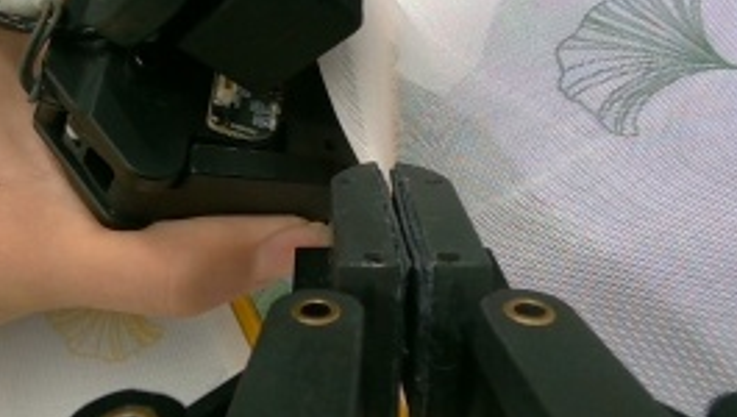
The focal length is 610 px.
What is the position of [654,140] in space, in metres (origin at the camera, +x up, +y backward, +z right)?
(0.024, -0.215, 0.099)

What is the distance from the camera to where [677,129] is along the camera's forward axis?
8.51 inches

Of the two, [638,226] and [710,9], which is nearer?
[638,226]

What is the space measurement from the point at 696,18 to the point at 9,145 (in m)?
0.245

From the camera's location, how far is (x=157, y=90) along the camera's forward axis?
0.116 m

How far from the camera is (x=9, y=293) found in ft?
0.439

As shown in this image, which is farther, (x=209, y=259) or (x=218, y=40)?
(x=209, y=259)

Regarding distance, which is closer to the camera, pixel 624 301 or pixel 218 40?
pixel 218 40

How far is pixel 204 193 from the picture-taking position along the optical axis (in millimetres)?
123

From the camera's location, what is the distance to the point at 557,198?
8.12 inches

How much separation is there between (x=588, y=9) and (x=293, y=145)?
0.565 ft

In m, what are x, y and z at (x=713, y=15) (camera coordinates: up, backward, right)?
(0.076, -0.241, 0.135)

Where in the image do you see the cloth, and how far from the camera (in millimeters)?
(646,207), 202 millimeters

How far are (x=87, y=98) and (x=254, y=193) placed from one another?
0.038m

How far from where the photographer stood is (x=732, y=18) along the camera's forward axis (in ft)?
0.786

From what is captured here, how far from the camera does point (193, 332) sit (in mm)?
196

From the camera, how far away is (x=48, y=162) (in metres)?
0.132

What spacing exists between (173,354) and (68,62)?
0.363 ft
